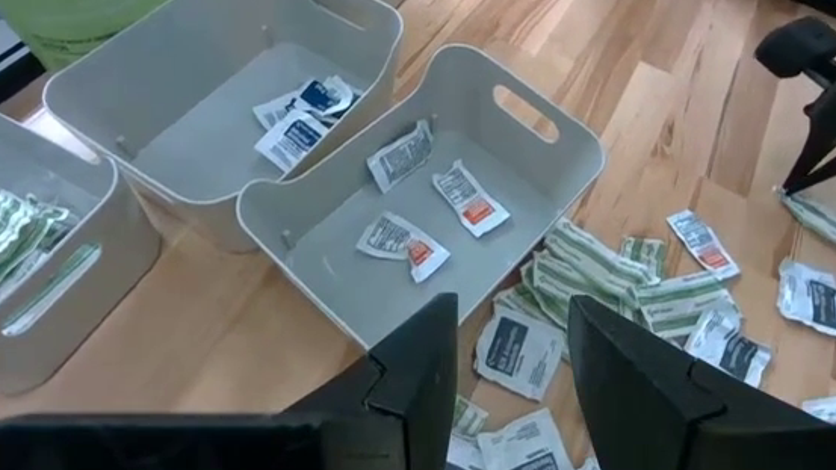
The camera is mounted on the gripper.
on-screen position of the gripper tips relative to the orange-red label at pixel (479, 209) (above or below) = below
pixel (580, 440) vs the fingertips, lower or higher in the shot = lower
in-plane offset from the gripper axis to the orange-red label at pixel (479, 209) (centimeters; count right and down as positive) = -0.2, 5.0
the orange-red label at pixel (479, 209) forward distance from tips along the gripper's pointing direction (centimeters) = 25.2
